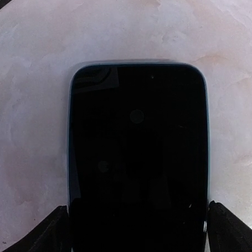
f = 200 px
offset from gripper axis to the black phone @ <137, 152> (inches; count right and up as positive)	[0.0, 1.1]
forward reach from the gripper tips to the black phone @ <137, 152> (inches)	0.8
